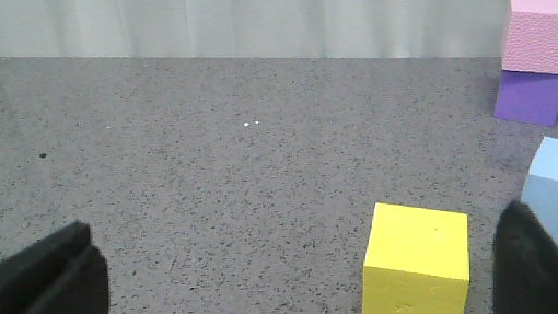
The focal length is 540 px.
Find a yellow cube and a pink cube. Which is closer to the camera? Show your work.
Yellow cube: at (416, 264), depth ≈ 31.2 cm
Pink cube: at (543, 23), depth ≈ 50.2 cm
Comparison: 31.2 < 50.2
Answer: yellow cube
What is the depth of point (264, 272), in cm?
39.5
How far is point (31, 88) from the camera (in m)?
0.674
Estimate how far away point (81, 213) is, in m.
0.460
